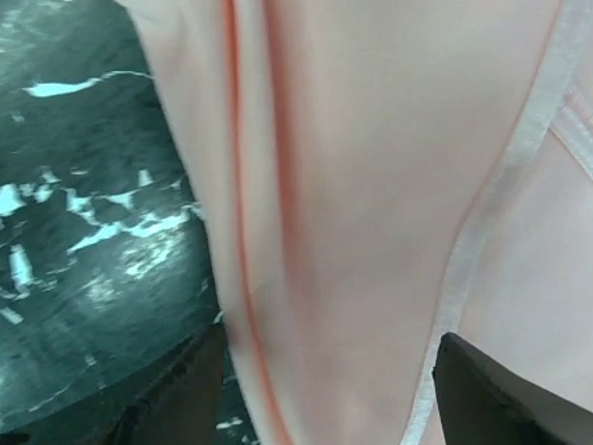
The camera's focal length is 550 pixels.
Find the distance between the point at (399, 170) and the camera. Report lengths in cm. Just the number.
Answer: 16
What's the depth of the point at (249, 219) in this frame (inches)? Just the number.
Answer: 6
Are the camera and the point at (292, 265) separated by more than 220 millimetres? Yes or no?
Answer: no
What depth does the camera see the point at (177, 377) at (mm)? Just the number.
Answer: 107
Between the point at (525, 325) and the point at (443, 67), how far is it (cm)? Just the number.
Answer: 9
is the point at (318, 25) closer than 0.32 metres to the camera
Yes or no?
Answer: yes
